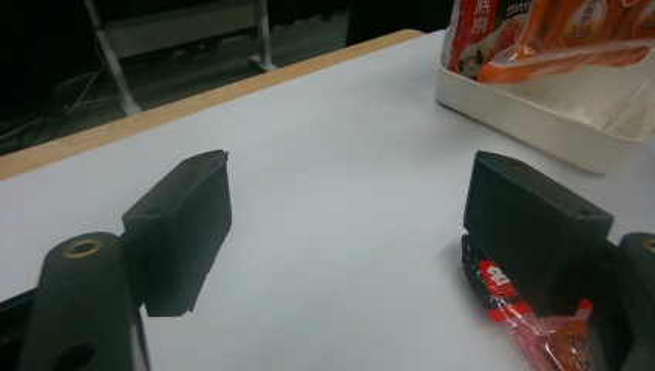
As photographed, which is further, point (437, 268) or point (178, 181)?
point (437, 268)

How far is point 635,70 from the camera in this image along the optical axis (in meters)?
0.377

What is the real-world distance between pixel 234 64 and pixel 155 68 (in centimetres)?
44.0

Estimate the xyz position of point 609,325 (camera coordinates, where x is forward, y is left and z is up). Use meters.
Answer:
(0.065, -0.055, -0.027)

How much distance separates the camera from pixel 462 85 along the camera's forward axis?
39.6cm

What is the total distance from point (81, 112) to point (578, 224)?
6.389 feet

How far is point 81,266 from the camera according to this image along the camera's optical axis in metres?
0.062

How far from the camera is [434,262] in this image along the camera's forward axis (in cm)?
26.8

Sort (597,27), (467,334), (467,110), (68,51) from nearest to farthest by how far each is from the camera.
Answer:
1. (467,334)
2. (597,27)
3. (467,110)
4. (68,51)

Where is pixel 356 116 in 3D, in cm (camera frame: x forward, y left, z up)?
(41.7, -3.6, 8.6)

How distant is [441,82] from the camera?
0.418 metres

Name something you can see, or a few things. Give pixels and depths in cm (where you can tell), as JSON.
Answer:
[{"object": "white tray", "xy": [541, 130], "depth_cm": 35.5}, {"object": "small packet", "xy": [533, 325]}]

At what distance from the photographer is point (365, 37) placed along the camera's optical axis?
151.7cm

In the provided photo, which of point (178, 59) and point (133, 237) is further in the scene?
point (178, 59)

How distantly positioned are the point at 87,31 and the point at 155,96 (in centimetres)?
44.8

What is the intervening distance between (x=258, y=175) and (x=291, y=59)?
185.9 centimetres

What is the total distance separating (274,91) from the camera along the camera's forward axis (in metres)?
0.455

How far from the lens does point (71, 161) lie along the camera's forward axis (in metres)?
0.339
